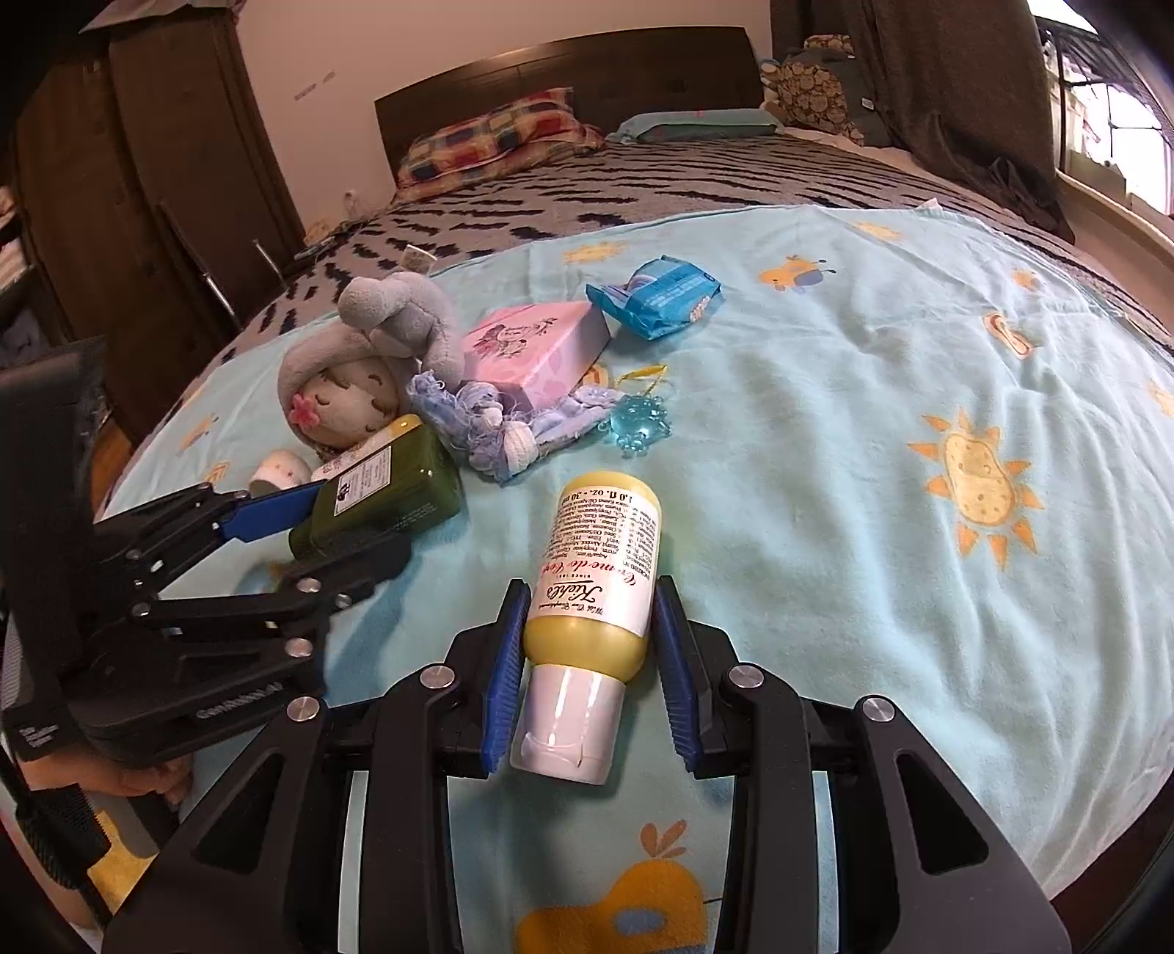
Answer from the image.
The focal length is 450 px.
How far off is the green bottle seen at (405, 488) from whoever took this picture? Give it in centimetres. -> around 15.6 centimetres
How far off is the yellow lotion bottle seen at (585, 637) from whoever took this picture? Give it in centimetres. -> around 9.4 centimetres
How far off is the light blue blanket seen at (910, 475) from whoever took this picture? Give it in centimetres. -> around 12.5 centimetres
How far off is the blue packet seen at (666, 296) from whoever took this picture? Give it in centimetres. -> around 21.2 centimetres
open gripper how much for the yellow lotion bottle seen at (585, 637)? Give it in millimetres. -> around 28 millimetres
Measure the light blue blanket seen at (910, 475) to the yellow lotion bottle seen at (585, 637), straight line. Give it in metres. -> around 0.120 metres
